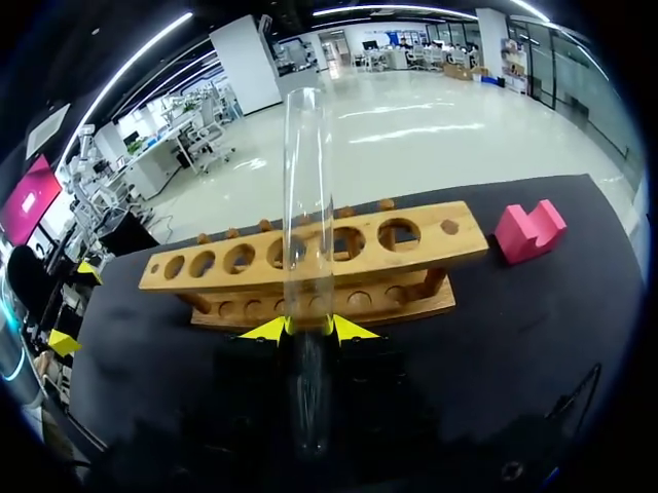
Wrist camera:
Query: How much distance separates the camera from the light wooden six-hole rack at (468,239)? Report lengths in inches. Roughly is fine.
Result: 3 inches
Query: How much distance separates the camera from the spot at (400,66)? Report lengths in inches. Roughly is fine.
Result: 167 inches
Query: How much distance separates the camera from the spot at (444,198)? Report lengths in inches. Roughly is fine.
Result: 9 inches
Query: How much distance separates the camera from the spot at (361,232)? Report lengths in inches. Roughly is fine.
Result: 4 inches
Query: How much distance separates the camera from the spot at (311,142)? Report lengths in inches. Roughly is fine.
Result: 4 inches
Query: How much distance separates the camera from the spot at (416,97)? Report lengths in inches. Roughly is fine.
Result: 109 inches
